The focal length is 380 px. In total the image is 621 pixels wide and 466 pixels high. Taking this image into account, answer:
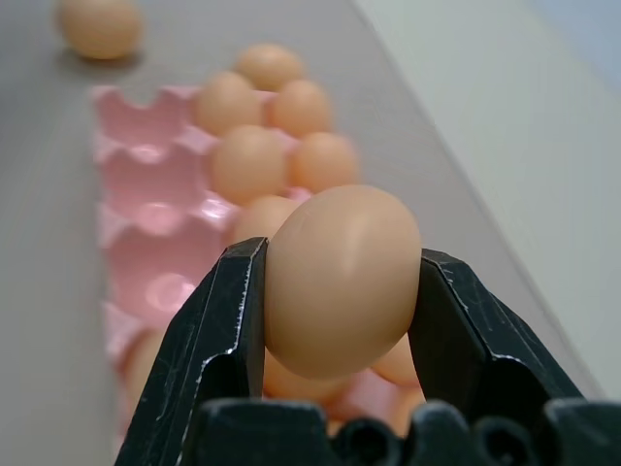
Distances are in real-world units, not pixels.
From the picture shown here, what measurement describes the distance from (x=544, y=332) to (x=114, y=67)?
0.319 metres

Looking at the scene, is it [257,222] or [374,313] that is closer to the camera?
[374,313]

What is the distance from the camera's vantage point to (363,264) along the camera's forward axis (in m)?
0.080

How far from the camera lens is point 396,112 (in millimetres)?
323

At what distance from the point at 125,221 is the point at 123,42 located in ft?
0.508

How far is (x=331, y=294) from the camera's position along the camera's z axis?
7.9cm

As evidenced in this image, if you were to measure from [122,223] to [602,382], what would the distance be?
0.880ft

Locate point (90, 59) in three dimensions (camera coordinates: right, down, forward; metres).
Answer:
(-0.140, -0.112, 0.248)

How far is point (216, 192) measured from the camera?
0.585ft

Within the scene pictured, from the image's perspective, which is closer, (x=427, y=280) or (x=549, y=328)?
(x=427, y=280)

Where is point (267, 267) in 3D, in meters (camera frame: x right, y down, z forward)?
(-0.009, 0.008, 0.089)

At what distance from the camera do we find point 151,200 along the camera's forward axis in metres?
0.186

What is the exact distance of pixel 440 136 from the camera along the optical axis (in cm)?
32.1

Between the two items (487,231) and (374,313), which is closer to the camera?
(374,313)

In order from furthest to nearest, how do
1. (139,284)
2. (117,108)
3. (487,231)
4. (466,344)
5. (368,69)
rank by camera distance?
(368,69) > (487,231) > (117,108) > (139,284) > (466,344)

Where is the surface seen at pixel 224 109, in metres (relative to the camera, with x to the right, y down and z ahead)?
(-0.043, -0.065, 0.204)

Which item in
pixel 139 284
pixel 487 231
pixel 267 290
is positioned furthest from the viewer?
pixel 487 231

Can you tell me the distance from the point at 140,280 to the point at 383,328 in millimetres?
113

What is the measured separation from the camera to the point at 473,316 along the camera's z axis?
6.6cm

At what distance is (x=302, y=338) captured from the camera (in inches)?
3.20

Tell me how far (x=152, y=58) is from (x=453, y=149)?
24.0 centimetres

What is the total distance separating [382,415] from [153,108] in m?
0.189

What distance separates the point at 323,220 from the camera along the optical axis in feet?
0.283
